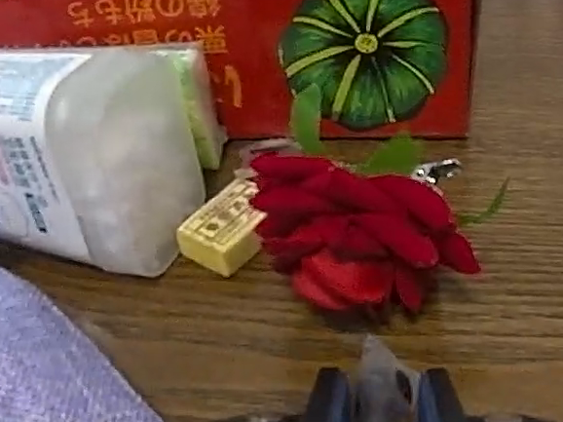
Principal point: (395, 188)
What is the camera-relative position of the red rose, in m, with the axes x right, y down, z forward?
-0.005, 0.006, 0.178
